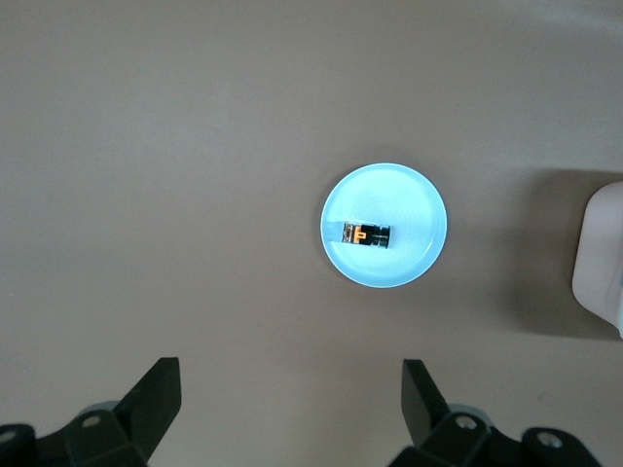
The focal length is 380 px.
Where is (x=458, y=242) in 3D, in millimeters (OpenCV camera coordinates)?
(221, 8, 579)

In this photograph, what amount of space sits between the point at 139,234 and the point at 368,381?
1.432 ft

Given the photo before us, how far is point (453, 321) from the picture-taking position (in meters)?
0.597

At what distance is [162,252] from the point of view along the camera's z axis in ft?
1.953

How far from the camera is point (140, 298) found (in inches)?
23.89

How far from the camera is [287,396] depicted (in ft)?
2.047

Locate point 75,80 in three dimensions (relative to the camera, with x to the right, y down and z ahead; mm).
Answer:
(-359, -236, 561)

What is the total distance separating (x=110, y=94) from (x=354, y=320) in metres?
0.510

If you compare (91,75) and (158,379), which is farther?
(91,75)

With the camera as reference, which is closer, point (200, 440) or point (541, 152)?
point (541, 152)

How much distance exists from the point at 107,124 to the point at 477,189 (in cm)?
56.9

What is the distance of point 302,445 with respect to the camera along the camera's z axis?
0.636 metres

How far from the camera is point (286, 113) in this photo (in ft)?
1.834

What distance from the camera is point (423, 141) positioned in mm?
559

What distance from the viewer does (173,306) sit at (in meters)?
0.607

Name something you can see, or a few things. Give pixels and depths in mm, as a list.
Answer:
- orange switch (368, 233): 542 mm
- white lidded box (602, 253): 501 mm
- light blue plate (409, 210): 570 mm

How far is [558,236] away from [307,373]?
447 mm

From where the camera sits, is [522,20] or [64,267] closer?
[522,20]
